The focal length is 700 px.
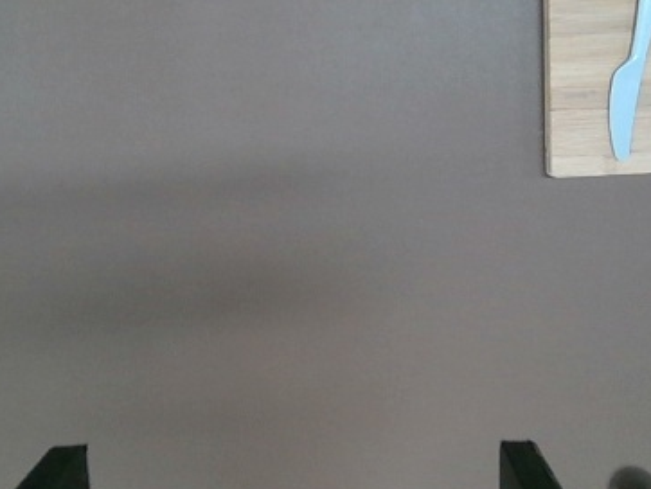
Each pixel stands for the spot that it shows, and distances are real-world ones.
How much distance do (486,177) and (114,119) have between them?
1.028 ft

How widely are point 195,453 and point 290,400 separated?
0.10 meters

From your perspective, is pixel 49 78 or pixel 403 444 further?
pixel 403 444

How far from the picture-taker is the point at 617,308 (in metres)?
0.60

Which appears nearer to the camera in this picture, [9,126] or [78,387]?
[9,126]

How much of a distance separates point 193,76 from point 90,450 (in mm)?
349

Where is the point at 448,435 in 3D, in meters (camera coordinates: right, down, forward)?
(0.110, 0.170, 0.629)

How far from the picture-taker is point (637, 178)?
1.870ft

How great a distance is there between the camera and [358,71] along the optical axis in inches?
22.05

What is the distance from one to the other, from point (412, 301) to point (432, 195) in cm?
9.4

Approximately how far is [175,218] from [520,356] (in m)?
0.32

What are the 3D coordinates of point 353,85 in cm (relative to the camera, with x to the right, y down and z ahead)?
(2.3, -13.0, 56.3)

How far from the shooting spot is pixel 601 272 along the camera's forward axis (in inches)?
23.22

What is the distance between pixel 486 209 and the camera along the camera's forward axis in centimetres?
58.2

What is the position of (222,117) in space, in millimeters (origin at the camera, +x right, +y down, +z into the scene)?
(-85, -105, 573)

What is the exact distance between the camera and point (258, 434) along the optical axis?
0.64 metres

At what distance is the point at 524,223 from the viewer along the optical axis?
583 millimetres

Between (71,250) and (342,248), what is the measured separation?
23.4cm

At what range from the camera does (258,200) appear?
1.927ft

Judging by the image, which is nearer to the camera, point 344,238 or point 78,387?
point 344,238

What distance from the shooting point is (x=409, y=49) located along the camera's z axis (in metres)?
0.55
